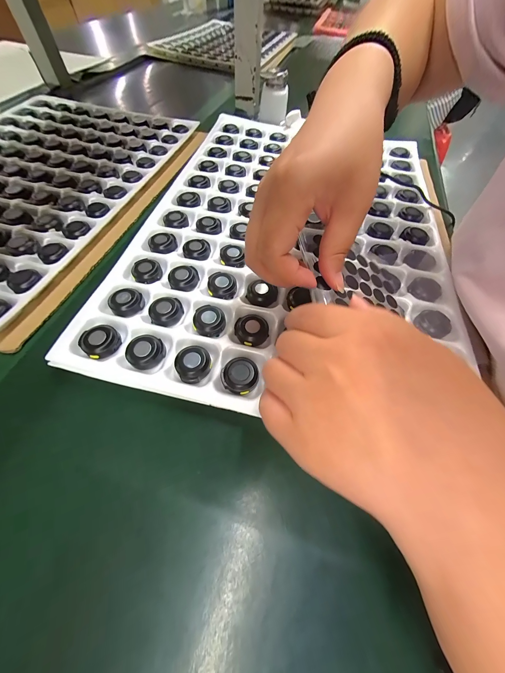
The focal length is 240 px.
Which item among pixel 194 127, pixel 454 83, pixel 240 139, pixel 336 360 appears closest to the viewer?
pixel 336 360

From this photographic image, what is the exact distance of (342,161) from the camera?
0.131 meters

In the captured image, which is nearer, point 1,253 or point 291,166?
point 291,166

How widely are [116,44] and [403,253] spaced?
153.8 centimetres

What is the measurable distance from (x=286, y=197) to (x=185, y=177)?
27.7 cm

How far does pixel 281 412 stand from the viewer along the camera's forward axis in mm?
121

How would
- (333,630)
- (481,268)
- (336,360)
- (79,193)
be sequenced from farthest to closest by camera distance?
(79,193) → (333,630) → (481,268) → (336,360)

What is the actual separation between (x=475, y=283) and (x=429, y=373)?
0.596 ft

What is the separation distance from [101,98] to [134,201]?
20.91 inches

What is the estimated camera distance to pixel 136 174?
1.190 ft

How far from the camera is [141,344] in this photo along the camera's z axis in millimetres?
201

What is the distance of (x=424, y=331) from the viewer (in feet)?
0.746

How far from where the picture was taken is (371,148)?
13.9 centimetres

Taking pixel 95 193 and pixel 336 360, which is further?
pixel 95 193

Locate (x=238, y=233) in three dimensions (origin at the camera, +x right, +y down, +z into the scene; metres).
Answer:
(-0.017, -0.123, 0.284)

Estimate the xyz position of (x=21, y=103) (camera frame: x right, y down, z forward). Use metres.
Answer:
(-0.449, -0.453, 0.462)

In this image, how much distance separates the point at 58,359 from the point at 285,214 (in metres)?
0.204

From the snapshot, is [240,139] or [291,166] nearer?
[291,166]

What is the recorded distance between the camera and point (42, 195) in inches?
12.74

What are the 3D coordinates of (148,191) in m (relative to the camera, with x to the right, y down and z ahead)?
(-0.155, -0.215, 0.353)

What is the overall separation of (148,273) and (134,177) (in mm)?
218

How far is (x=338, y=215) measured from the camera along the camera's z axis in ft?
0.492

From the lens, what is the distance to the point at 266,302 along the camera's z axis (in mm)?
241
